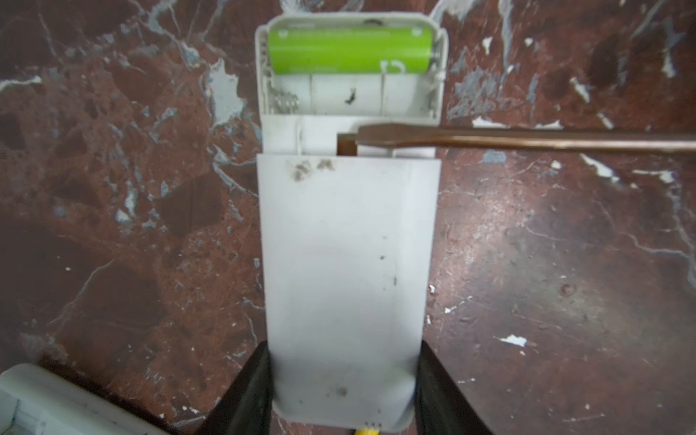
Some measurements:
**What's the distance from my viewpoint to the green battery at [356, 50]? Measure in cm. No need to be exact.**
7 cm

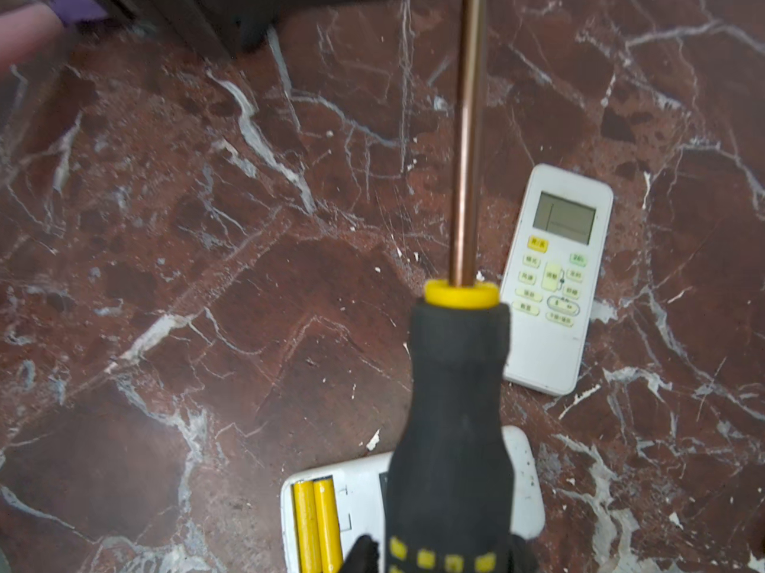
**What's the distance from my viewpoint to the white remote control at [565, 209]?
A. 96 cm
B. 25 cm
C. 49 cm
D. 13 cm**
B.

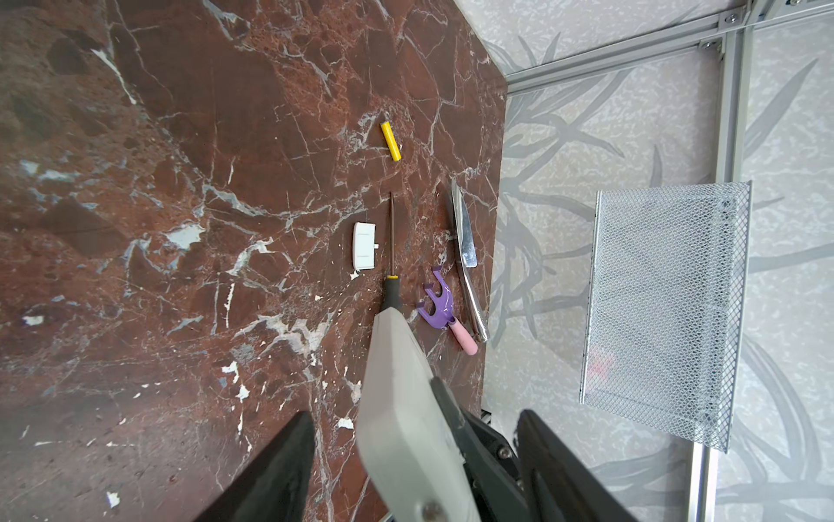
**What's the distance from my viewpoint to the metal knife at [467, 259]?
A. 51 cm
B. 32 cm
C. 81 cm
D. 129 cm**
A.

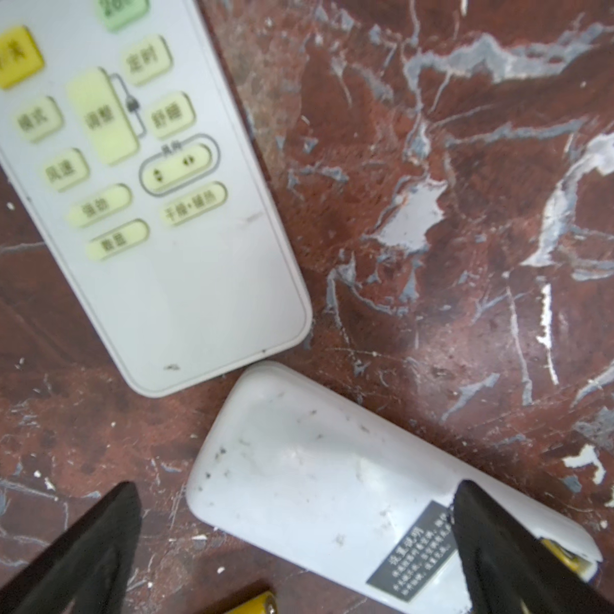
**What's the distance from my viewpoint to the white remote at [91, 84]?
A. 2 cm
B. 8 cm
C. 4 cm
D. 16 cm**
B.

